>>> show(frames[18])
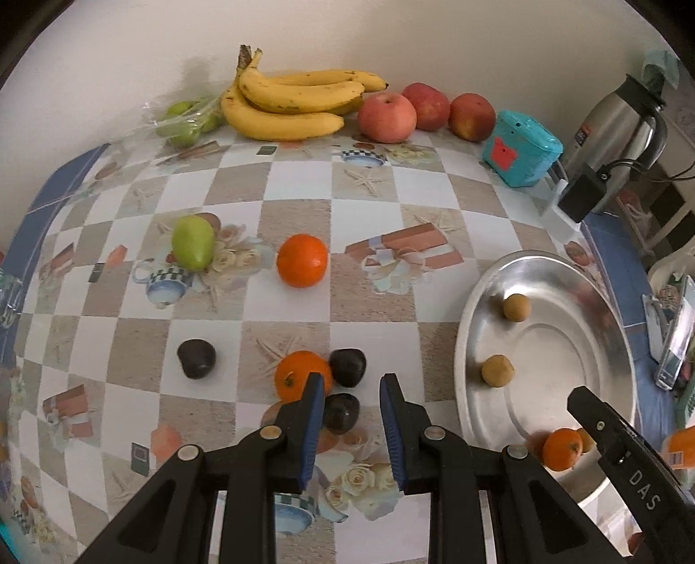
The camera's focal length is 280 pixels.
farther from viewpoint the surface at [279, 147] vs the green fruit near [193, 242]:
The surface at [279, 147]
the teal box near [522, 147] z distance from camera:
26 cm
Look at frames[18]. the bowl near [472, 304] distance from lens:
18 cm
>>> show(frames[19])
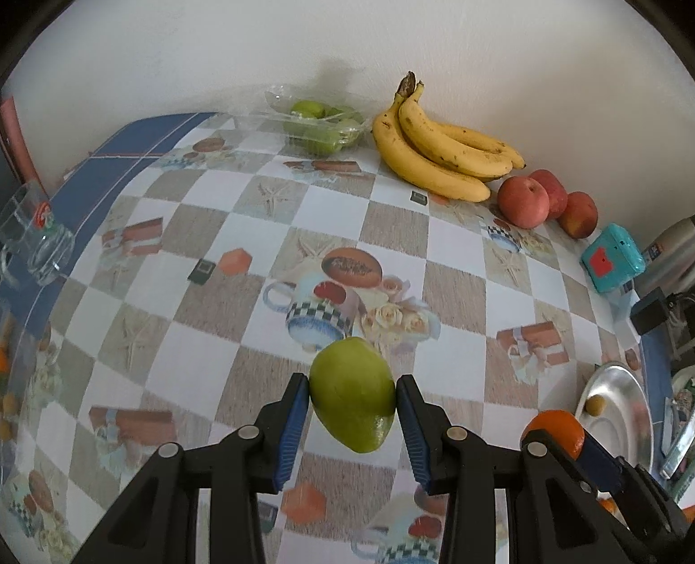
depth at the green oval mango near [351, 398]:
10 cm
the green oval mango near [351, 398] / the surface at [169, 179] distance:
33 cm
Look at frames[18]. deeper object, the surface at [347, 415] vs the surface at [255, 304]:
The surface at [255, 304]
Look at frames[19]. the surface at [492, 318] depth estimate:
23 cm
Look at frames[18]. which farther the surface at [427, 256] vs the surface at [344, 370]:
The surface at [427, 256]
